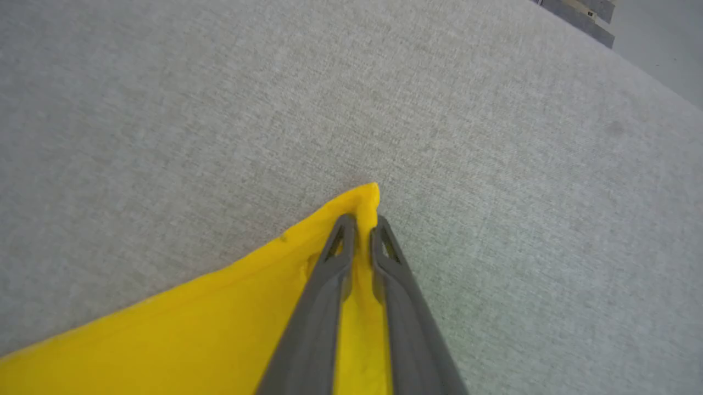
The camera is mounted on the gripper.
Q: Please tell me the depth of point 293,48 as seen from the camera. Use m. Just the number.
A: 0.119
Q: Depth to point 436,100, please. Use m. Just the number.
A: 0.119
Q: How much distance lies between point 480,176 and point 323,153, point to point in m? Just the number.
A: 0.068
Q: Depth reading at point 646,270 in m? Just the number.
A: 0.121
